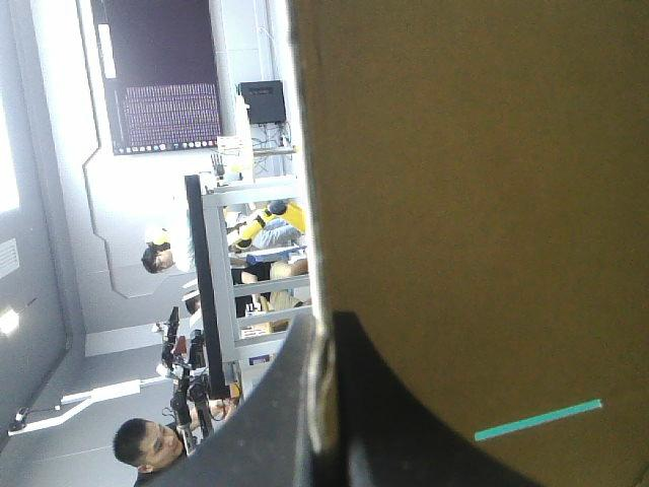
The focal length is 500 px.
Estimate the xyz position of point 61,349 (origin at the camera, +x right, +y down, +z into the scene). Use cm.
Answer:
(-249.3, 126.3, 487.5)

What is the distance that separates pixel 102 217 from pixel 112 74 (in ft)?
4.384

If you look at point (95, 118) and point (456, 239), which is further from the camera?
point (95, 118)

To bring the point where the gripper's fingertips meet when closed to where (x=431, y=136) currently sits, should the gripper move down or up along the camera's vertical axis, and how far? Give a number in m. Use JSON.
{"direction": "up", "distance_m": 0.056}

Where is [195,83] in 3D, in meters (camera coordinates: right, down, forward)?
(-1.159, -1.248, 4.658)

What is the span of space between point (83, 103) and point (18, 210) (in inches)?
42.76

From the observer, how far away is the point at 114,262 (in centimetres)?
497.0

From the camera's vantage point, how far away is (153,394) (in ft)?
14.367

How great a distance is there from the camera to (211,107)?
4.736 m

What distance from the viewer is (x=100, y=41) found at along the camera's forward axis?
14.411ft

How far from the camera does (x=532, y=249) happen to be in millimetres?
162

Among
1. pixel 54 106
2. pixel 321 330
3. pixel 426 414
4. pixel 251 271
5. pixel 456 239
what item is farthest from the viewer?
pixel 54 106

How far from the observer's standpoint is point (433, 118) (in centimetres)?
15.0

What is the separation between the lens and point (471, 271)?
15.9 centimetres

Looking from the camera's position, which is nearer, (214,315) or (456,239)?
(456,239)

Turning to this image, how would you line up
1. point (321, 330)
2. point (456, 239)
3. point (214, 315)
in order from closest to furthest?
point (321, 330) < point (456, 239) < point (214, 315)

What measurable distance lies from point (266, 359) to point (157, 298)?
3.497m

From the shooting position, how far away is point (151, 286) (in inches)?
201.19

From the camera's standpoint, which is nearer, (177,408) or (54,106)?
(177,408)

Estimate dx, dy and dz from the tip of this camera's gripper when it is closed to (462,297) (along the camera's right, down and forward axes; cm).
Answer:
(4.4, -0.6, 3.9)

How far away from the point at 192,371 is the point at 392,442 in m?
2.050

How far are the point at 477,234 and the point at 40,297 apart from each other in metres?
5.120

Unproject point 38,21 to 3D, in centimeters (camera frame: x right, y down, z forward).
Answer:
(-240.1, -167.4, 430.8)

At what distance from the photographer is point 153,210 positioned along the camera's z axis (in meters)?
4.902

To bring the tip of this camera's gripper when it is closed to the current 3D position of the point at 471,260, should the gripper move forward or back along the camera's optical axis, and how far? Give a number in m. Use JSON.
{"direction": "forward", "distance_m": 0.038}

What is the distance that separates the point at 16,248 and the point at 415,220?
4786 mm

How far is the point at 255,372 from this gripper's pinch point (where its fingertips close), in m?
1.932
